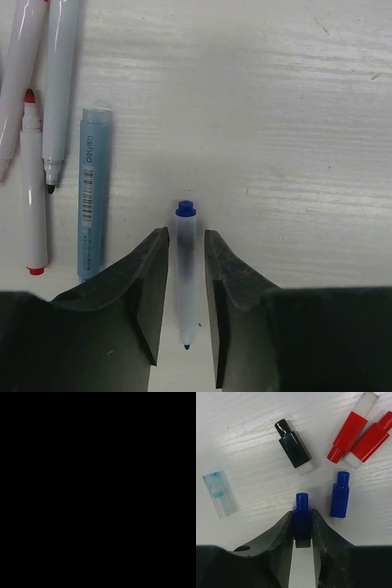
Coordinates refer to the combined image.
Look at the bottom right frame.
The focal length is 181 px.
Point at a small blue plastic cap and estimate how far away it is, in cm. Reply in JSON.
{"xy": [302, 513], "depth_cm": 13.4}
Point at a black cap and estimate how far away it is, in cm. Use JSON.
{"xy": [293, 448], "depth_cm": 12.4}
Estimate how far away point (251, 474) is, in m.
0.147
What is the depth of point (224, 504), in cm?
15.6
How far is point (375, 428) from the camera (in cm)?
11.2
